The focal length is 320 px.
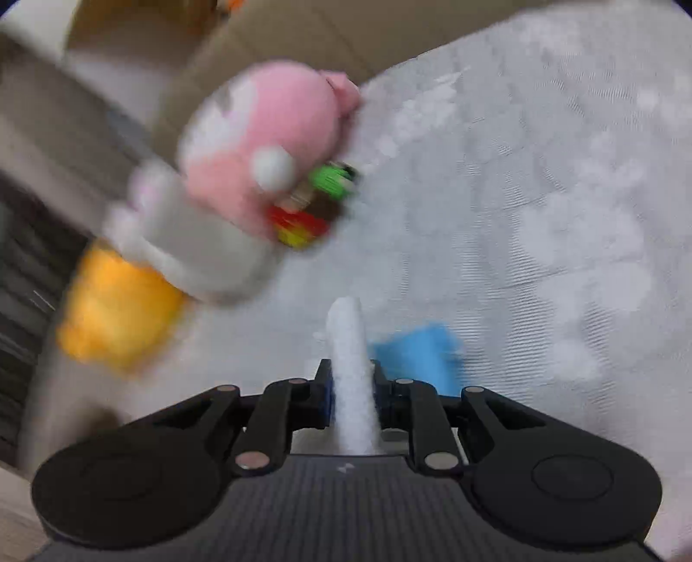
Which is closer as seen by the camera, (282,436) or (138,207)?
(282,436)

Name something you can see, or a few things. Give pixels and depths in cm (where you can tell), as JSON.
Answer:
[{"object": "white cloth", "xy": [348, 346], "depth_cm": 13.4}, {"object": "blue pack", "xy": [414, 352]}, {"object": "beige headboard", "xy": [302, 30], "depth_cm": 52.0}, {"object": "yellow plush", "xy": [113, 307], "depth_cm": 46.0}]

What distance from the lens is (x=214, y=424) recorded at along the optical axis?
6.8cm

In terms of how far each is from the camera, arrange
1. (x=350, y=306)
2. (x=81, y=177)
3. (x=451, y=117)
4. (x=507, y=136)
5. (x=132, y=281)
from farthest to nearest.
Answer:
(x=81, y=177) → (x=132, y=281) → (x=451, y=117) → (x=507, y=136) → (x=350, y=306)

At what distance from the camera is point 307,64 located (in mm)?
594

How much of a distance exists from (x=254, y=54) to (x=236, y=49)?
52mm

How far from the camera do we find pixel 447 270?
25.6 cm

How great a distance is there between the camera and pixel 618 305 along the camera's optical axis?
0.15 meters

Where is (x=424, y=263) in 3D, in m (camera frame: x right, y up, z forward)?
(0.069, 0.025, 0.276)

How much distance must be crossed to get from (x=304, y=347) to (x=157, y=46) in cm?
134.3

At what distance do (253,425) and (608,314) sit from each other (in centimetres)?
20.6

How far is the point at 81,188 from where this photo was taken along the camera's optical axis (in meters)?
1.19

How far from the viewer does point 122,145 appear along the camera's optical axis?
52.64 inches

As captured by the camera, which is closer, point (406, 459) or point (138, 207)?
point (406, 459)

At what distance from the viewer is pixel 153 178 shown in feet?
0.89

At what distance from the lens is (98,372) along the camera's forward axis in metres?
0.75

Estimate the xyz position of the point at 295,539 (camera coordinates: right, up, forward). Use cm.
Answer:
(-0.8, -3.7, 3.8)

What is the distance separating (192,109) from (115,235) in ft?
1.89
